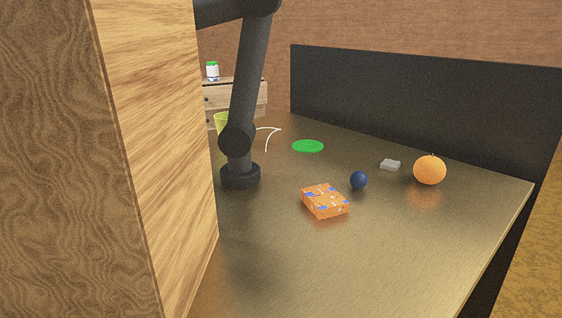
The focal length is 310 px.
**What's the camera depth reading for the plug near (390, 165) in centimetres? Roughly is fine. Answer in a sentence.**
The range from the camera to the plug near (390, 165) is 83cm.

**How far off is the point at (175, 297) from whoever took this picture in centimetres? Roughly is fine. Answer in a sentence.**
The camera is separated from the point at (175, 297) by 40cm.

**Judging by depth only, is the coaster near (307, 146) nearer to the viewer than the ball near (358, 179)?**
no

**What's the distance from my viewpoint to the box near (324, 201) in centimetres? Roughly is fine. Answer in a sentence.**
Looking through the camera, the box near (324, 201) is about 66cm away.

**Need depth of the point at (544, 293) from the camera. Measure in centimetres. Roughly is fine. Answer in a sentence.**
In camera coordinates, the point at (544, 293) has a depth of 156cm.

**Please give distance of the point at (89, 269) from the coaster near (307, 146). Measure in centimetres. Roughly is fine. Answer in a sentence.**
A straight line from the point at (89, 269) to the coaster near (307, 146) would be 72cm long.

